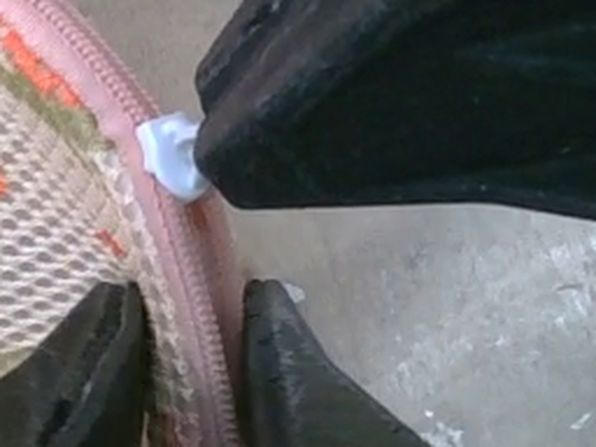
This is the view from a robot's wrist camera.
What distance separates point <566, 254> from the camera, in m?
Roughly 0.214 m.
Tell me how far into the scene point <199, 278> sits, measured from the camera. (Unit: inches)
Roughly 4.6 in.
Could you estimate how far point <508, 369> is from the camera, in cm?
Roughly 21.7 cm.
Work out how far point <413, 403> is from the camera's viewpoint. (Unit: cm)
Roughly 21.8 cm.
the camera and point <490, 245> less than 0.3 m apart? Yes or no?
Yes.
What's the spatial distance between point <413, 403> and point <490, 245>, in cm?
Roughly 3.7 cm.
